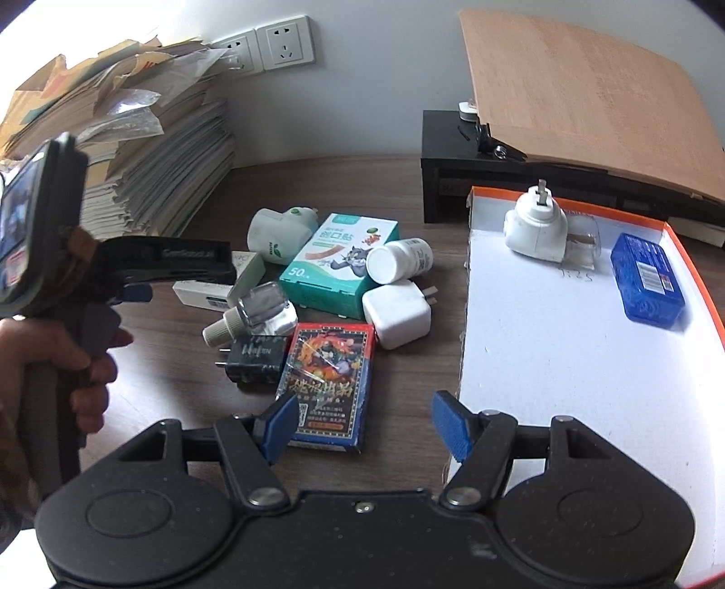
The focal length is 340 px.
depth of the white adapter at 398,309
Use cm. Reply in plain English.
In this image, the depth of the white adapter at 398,309 is roughly 23.3 cm.
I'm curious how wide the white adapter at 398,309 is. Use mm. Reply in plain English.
The white adapter at 398,309 measures 44 mm across.
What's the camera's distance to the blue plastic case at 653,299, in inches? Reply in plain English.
The distance from the camera to the blue plastic case at 653,299 is 7.9 in.
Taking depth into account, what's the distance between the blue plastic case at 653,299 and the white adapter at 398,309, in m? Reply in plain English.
distance from the blue plastic case at 653,299 to the white adapter at 398,309 is roughly 0.215 m
